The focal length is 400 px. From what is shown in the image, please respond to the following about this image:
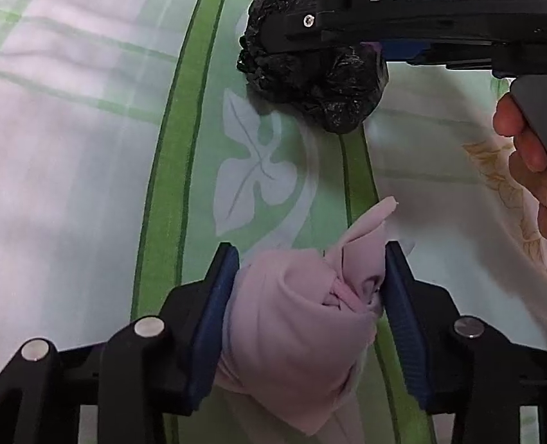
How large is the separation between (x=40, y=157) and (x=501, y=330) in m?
0.202

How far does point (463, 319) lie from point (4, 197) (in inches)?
5.72

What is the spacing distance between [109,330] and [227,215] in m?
0.062

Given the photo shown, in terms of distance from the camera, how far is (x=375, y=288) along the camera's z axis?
0.110 m

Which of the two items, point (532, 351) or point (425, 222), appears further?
point (425, 222)

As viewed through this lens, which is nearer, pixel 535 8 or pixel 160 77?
pixel 535 8

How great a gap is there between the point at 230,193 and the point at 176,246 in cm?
3.2

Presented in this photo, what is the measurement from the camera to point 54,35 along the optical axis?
15.6 cm

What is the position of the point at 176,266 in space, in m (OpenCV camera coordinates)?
(-0.033, 0.016, 0.132)

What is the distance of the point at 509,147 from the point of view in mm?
219

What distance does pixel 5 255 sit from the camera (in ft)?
0.358

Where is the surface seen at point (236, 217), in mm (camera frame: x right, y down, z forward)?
(-14, -2, 151)

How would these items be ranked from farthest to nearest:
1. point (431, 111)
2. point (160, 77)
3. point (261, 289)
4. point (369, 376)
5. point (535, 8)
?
point (431, 111), point (160, 77), point (369, 376), point (261, 289), point (535, 8)

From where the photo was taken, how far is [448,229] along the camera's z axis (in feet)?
0.579

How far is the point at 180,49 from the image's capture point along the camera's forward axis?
0.602 feet

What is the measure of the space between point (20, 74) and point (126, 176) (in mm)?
73

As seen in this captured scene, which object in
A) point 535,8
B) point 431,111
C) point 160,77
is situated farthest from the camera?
point 431,111

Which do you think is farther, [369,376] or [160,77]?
[160,77]

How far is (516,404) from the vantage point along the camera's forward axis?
0.183 feet

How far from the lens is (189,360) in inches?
3.10

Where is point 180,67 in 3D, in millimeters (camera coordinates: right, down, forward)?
(-46, -74, 178)

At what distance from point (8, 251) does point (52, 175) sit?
34 millimetres

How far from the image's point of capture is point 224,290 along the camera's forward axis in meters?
0.106
